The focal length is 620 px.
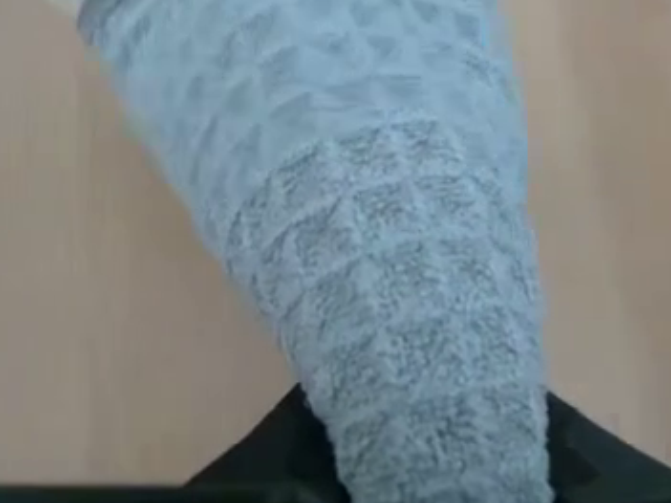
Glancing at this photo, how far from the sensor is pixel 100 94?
0.545 feet

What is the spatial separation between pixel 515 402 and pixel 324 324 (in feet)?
0.076

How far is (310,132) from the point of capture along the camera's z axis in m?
0.077

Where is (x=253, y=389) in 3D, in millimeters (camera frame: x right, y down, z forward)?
(-19, 33, 147)

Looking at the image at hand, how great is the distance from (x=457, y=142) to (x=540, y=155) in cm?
9.7

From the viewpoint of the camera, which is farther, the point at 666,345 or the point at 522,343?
the point at 666,345

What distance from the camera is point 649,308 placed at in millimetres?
156

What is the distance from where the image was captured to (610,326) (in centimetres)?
15.5

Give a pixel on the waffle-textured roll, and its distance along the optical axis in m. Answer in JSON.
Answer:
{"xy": [364, 211], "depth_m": 0.073}

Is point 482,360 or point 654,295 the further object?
point 654,295

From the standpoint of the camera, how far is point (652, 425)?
14.8 cm

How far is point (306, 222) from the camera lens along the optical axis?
0.075m

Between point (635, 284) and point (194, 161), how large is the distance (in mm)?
122

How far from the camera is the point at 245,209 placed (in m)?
0.080

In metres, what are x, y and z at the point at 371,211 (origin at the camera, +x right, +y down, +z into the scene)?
(0.004, -0.005, 0.073)

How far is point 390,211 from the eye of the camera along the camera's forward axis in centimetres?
7.3

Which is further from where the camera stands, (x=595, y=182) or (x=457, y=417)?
(x=595, y=182)

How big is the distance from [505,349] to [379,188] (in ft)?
0.078
